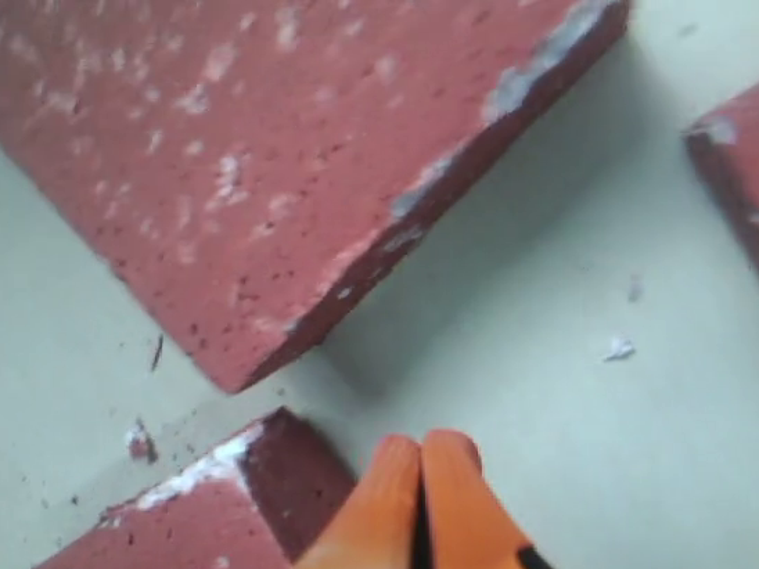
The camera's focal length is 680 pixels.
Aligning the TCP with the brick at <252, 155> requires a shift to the left.
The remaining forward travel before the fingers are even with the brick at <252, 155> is 50 millimeters.
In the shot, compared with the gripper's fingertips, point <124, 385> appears higher.
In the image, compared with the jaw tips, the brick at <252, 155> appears higher.
